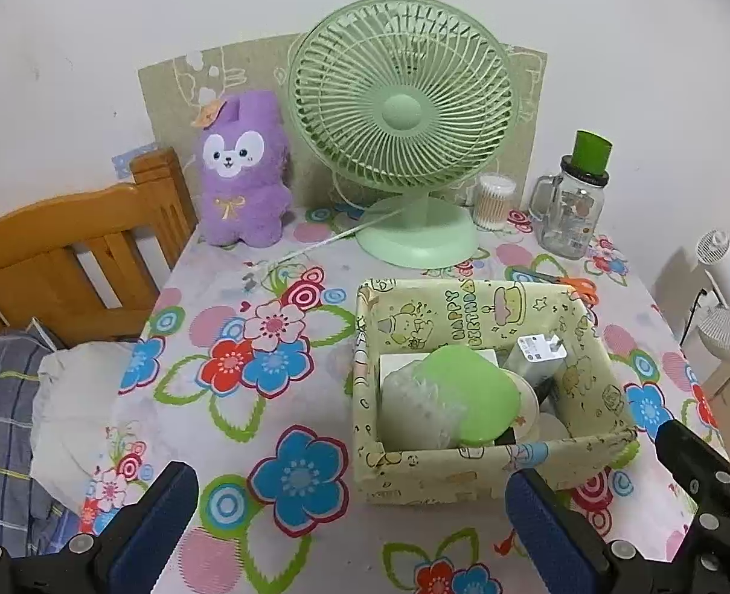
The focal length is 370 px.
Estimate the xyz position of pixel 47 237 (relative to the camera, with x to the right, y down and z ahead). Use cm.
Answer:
(-61.6, -15.2, 52.8)

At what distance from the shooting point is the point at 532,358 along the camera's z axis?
286 millimetres

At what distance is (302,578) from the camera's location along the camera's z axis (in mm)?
212

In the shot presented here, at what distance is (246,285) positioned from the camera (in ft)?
1.492

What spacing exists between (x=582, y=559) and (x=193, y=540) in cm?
29.0

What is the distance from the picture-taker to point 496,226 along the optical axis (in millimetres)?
544

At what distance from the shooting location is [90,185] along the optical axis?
1.698ft

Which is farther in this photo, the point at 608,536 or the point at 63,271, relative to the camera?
the point at 63,271

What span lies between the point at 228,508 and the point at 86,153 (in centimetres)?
61.4

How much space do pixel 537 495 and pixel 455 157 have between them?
1.044 feet

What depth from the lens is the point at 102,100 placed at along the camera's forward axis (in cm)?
42.3

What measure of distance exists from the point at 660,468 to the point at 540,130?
504 millimetres

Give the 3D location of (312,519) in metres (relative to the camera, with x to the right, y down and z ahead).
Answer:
(-0.040, 0.171, 0.248)

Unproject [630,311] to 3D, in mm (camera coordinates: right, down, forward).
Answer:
(369, 3, 421)

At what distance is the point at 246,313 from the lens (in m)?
0.417

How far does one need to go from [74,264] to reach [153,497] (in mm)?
770

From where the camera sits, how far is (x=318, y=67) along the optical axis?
291 mm

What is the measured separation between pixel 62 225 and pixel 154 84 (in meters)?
0.321

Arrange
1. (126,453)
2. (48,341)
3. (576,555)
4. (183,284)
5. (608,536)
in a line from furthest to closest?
(48,341) → (183,284) → (126,453) → (608,536) → (576,555)

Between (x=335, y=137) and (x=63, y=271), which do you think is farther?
(x=63, y=271)

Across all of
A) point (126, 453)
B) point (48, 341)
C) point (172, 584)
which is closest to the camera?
point (172, 584)

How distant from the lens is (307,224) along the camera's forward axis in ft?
1.827

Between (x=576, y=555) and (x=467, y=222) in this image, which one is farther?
(x=467, y=222)
